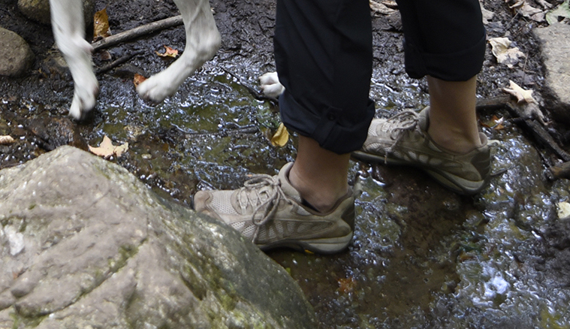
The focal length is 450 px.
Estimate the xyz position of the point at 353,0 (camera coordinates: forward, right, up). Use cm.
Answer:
(139, 21, 50)

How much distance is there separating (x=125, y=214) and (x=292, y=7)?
874 mm

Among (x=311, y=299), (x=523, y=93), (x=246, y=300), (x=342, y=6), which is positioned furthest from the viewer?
(x=523, y=93)

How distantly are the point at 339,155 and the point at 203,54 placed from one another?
45.8 inches

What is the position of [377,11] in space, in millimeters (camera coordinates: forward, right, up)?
(3625, 739, 1223)

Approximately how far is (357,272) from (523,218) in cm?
96

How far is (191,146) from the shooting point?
2523 millimetres

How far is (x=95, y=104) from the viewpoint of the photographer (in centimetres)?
256

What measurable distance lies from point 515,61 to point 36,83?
3.25 metres

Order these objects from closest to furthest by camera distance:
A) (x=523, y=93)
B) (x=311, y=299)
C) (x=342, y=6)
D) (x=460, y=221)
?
(x=342, y=6) → (x=311, y=299) → (x=460, y=221) → (x=523, y=93)

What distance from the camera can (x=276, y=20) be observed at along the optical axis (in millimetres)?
1607

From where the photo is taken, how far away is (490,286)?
2045 millimetres

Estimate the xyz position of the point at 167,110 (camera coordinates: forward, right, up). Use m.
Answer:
(2.70, -0.70, 0.32)

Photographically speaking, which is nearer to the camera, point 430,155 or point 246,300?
point 246,300

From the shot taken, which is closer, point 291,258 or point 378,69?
point 291,258

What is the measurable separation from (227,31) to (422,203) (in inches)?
73.0

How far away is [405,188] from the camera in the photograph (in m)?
2.48

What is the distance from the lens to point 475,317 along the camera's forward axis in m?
1.93

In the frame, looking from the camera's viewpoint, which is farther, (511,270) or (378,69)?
(378,69)

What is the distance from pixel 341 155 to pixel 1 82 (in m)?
2.13

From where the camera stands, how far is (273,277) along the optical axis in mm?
1397

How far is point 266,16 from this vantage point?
342 centimetres

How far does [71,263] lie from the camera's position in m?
0.93
